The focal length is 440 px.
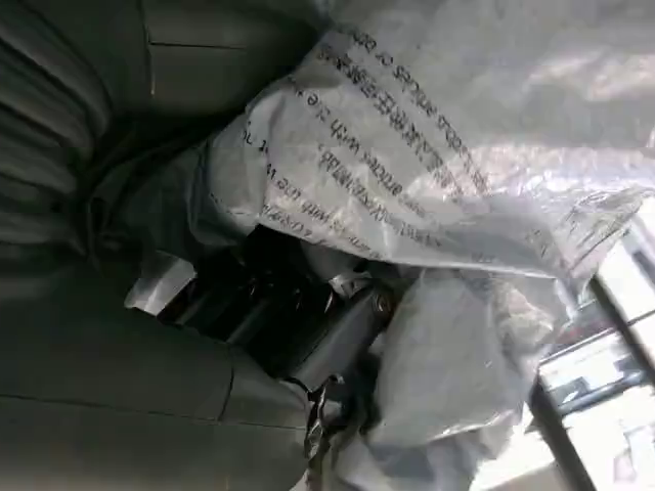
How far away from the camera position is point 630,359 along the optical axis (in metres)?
2.48

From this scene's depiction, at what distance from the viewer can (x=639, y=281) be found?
253.1cm

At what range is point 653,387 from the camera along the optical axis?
2.40 meters

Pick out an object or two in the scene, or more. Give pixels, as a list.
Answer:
- crinkled printed bag (469, 134)

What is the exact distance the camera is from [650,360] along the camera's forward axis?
2.43 metres
